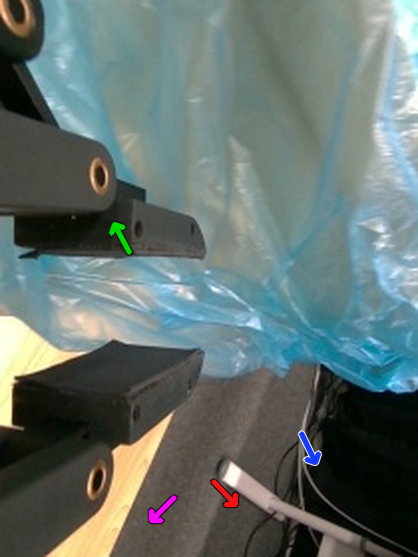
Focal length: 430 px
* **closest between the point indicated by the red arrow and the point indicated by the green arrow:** The point indicated by the green arrow
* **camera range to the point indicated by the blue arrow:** 1.92 metres
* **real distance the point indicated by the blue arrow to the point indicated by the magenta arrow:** 0.92 metres
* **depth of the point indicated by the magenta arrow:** 1.25 metres
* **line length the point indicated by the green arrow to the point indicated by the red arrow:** 1.68 metres
